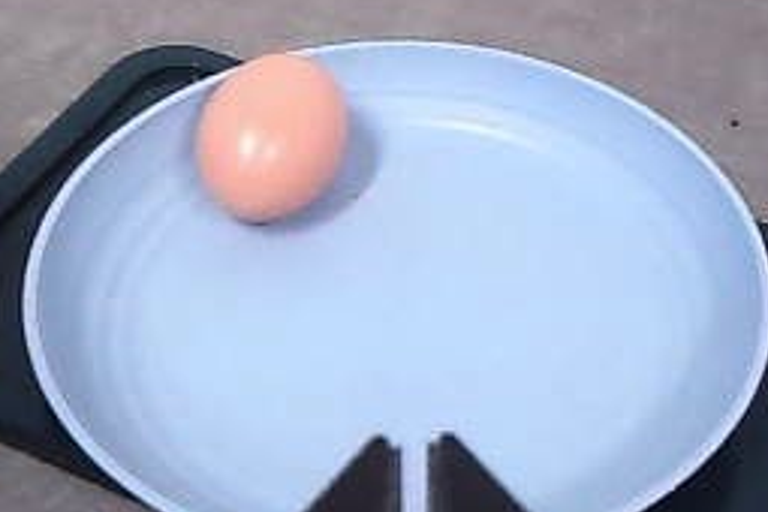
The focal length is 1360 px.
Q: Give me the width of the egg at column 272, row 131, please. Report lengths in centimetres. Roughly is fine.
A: about 5 centimetres
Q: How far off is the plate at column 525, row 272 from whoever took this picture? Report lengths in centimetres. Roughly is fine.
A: about 40 centimetres
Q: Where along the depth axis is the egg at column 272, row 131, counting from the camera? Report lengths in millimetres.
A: about 392 millimetres
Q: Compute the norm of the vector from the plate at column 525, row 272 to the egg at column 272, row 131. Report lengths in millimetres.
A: about 85 millimetres
